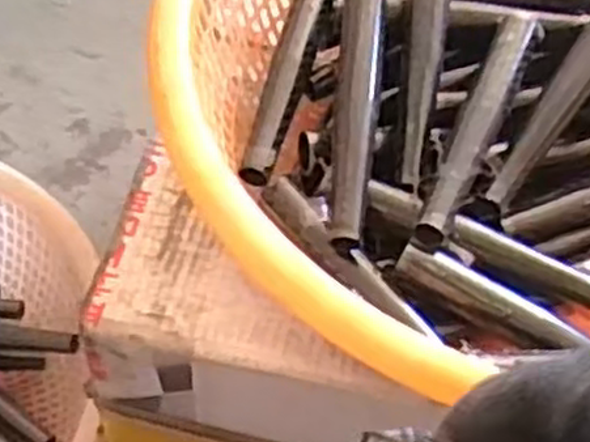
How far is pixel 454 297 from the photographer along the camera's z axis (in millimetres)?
446

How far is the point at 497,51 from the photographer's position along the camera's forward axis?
50.3 centimetres

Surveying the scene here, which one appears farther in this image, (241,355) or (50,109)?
(50,109)

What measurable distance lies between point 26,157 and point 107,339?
0.477 m

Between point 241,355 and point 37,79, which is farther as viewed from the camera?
point 37,79

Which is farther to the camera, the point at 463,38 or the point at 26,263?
the point at 26,263

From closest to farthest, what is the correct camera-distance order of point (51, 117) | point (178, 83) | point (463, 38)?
1. point (178, 83)
2. point (463, 38)
3. point (51, 117)

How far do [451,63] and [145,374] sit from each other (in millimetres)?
250

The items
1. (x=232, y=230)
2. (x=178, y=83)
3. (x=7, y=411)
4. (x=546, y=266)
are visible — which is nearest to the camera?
(x=232, y=230)

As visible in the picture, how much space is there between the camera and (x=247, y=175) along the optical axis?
18.78 inches

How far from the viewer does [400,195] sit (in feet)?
1.550

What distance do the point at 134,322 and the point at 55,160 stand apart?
0.480 meters

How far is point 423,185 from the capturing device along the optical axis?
1.542 feet

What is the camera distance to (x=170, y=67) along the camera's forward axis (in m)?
0.416

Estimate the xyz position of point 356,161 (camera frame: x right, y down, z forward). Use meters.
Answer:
(0.030, -0.029, 0.460)

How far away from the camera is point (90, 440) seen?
0.613 meters

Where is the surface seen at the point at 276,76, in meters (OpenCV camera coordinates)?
(-0.010, -0.077, 0.502)

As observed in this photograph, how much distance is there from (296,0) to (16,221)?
1.115ft

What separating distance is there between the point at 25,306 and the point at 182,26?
0.415 m

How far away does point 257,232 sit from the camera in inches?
14.24

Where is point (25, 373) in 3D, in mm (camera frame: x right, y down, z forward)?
(-220, 124, 765)

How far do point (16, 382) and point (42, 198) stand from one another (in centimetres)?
15.7

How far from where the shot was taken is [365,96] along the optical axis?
18.71 inches
